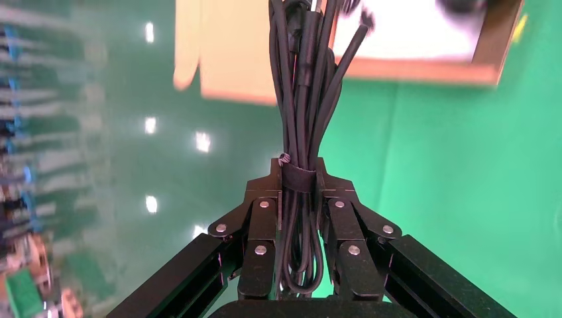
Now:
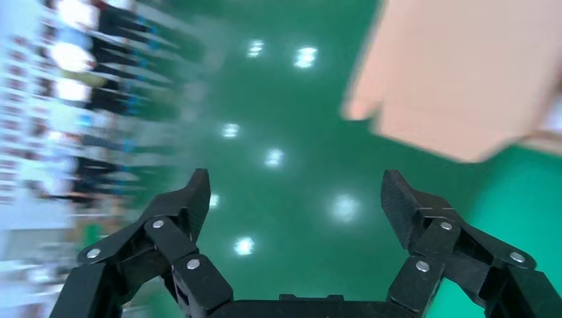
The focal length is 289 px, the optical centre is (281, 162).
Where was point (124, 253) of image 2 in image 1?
on the gripper
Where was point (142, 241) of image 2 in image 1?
on the gripper
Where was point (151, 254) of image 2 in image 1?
on the gripper
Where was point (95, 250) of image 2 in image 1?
on the gripper
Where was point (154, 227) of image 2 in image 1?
on the gripper
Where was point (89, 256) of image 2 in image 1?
on the gripper
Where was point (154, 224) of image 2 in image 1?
on the gripper
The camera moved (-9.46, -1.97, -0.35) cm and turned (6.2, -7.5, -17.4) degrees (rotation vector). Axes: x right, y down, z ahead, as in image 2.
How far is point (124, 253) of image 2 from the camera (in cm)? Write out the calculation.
Same point in image 1: it moves with the camera, so can't triangulate
Depth by eye ≈ 9.8 cm
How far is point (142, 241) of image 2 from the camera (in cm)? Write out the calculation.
Same point in image 1: it moves with the camera, so can't triangulate
Depth by eye ≈ 10.7 cm
